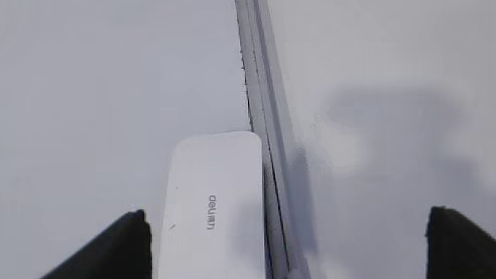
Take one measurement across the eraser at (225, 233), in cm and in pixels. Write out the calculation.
Physical size ≈ 6.2 cm
Edge pixels: (160, 237), (265, 232)
Size in pixels = √((265 - 160)² + (237 - 232)²) = 105 px
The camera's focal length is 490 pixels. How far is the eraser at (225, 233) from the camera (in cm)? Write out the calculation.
Depth = focal length × physical size / size in pixels = 490 × 6.2 / 105 = 28.9 cm
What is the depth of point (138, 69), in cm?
41.6
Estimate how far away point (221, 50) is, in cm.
42.1
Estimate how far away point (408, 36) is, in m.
0.422
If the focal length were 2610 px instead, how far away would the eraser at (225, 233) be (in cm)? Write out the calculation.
Depth = focal length × physical size / size in pixels = 2610 × 6.2 / 105 = 154.1 cm
